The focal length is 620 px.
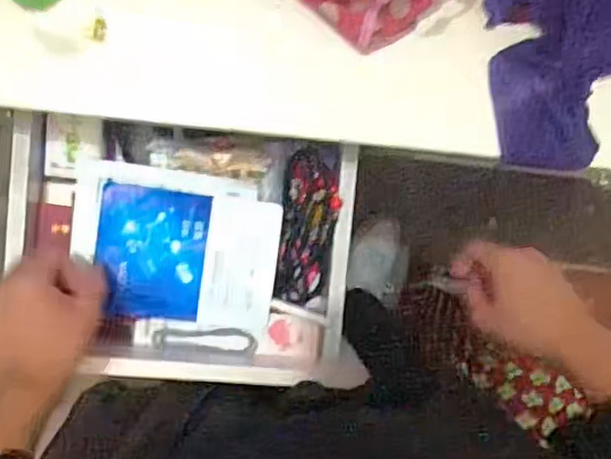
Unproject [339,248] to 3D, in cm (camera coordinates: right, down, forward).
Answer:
(3.3, 1.9, 60.0)

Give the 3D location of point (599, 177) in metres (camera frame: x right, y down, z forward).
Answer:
(0.308, -0.054, 0.645)

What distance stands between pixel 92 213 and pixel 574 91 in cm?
43.7

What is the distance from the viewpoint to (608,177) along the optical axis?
638 mm

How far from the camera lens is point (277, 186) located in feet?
1.980

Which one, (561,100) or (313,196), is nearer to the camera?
(561,100)

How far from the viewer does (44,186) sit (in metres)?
0.607

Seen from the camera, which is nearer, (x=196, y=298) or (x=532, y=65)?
(x=532, y=65)

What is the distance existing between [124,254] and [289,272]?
0.161 metres

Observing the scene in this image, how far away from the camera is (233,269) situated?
57.5 centimetres

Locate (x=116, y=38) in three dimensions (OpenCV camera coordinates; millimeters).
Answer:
(-151, -152, 491)

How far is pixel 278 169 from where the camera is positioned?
1.982 ft

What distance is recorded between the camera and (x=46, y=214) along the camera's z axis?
0.604 m

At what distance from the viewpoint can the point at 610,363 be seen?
1.382 ft

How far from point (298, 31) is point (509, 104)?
0.192 meters

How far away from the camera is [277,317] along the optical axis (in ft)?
1.949

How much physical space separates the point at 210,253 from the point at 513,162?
0.283 metres

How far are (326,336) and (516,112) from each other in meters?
0.270

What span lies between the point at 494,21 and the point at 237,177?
269 mm

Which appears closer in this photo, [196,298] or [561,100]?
[561,100]

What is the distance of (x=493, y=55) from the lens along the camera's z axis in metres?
0.518
